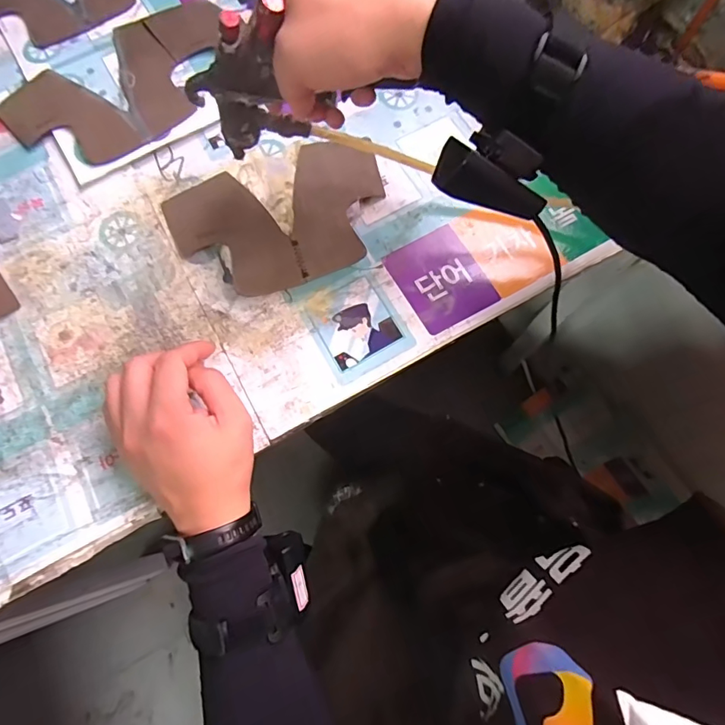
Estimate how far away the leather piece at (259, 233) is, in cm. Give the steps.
Edge pixels: (180, 256), (383, 187)
True size ≈ 18.7 cm
Apparent size = √((383 - 180)² + (256 - 187)²) = 214 px
Focal length ≈ 470 px
Distance from the camera = focal length · true size / apparent size = 470 · 18.7 / 214 = 41.1 cm
